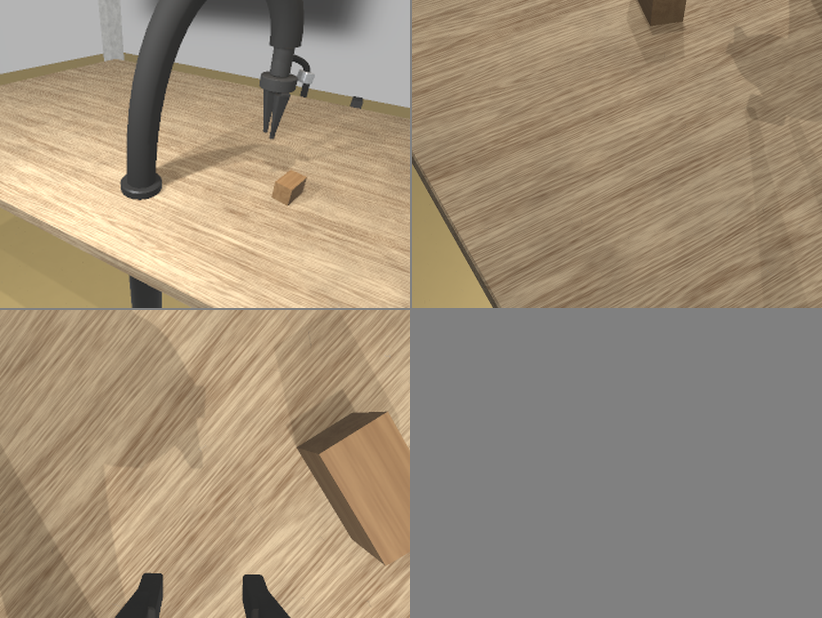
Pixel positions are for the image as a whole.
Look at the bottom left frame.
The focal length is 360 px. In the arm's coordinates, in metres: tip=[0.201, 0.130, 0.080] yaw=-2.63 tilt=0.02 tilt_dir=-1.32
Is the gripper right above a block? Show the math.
Block: at (375, 485)
Where the gripper would land: (200, 511)
Offset right in the image: about 0.091 m
Offset up in the image: about 0.027 m
Image right, in the arm's axes = (cos(yaw), sin(yaw)) = (cos(-2.63), sin(-2.63)) = (-0.872, -0.490)
Image up, in the arm's axes = (-sin(yaw), cos(yaw)) = (0.490, -0.872)
Move = offset right * image right + offset up * image up = 0.091 * (-0.872, -0.490) + 0.027 * (0.490, -0.872) = (-0.066, -0.068) m
New position = tip + move = (0.201, 0.130) + (-0.066, -0.068) = (0.135, 0.062) m
Length of the move = sqrt((-0.066)^2 + (-0.068)^2) = 0.095 m
Lined up (within 0.02 m)? 0.095 >= 0.02, so no
